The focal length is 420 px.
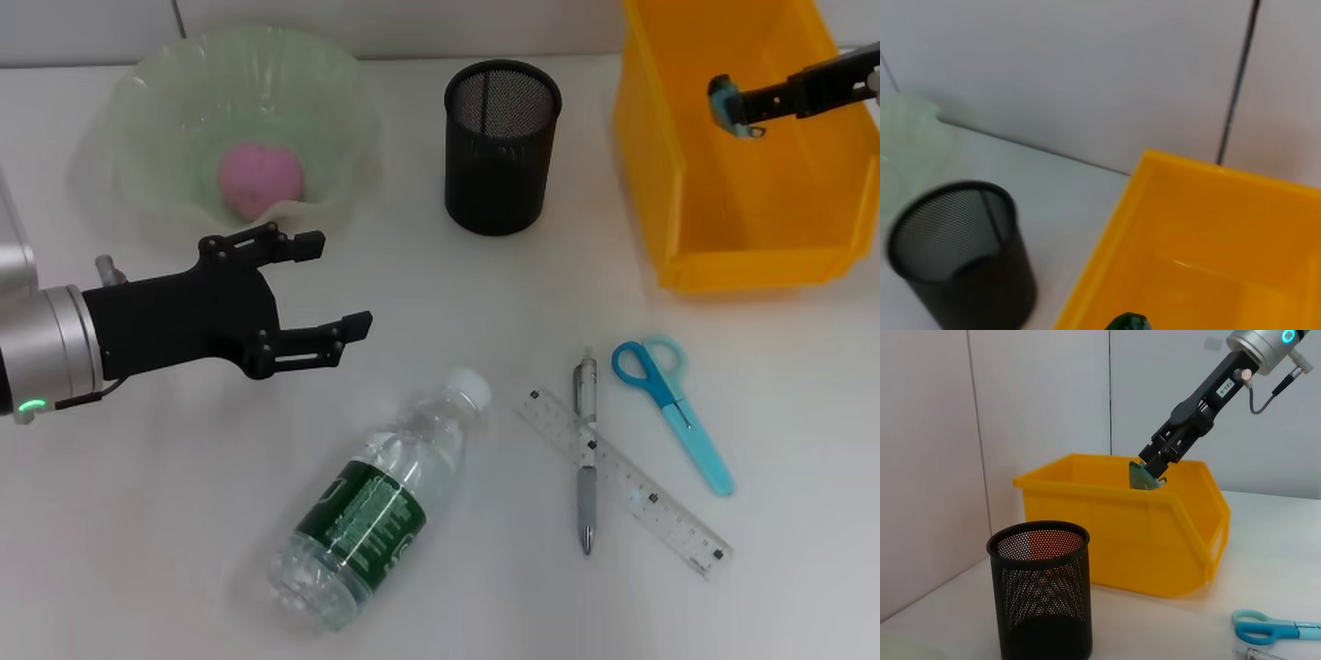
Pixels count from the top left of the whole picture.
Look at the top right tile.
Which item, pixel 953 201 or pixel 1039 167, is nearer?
pixel 953 201

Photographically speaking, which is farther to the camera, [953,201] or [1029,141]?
[1029,141]

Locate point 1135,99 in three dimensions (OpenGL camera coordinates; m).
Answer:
(0.027, 0.059, -0.367)

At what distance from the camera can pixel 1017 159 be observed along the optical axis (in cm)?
46.4

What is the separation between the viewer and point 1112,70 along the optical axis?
1.169 ft

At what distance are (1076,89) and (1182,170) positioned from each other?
153mm

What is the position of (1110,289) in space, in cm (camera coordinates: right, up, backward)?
(0.3, -7.5, -25.3)

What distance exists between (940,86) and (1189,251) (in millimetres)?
327

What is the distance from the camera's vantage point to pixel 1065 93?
1.307 feet

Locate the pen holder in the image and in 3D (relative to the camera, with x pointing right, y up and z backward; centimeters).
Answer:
[959,255], at (-11.9, -7.3, -34.2)

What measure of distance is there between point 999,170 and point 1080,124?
10.7 cm

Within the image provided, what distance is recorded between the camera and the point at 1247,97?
321 millimetres

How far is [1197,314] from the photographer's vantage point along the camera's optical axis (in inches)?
12.88

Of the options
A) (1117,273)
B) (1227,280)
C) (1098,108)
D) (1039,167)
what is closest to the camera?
(1117,273)

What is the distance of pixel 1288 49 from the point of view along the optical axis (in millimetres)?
284

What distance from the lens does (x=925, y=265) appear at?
0.998ft

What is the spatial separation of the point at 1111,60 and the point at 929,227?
192 mm

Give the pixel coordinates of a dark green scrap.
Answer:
(1129, 322)

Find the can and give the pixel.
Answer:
(1211, 228)

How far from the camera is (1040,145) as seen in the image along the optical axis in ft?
1.55
